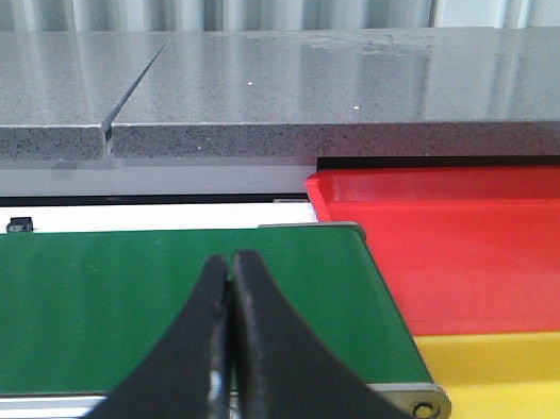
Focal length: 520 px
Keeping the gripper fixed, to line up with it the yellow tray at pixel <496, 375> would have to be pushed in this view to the left.
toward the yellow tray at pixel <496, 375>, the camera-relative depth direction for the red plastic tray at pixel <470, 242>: closer
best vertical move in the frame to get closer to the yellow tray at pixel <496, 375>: down
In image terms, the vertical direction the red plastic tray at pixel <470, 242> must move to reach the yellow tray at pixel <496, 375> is down.
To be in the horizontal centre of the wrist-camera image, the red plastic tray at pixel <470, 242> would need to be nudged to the left.
